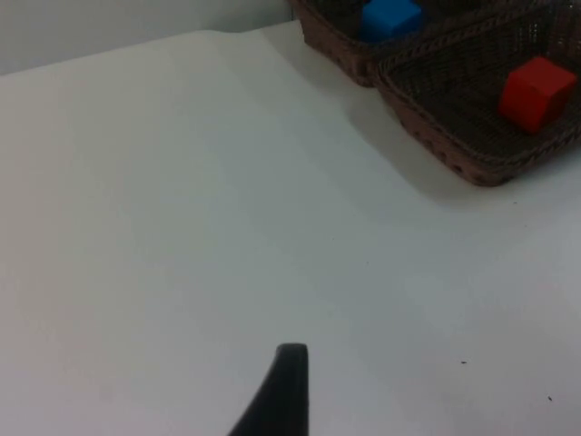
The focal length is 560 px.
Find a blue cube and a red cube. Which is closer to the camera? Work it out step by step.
Blue cube: pixel (388, 18), depth ~ 63.0 cm
Red cube: pixel (537, 93), depth ~ 54.5 cm
Comparison: 54.5 < 63.0
Answer: red cube
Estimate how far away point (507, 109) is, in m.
0.582
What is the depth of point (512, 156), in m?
0.483
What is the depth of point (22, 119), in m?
0.638
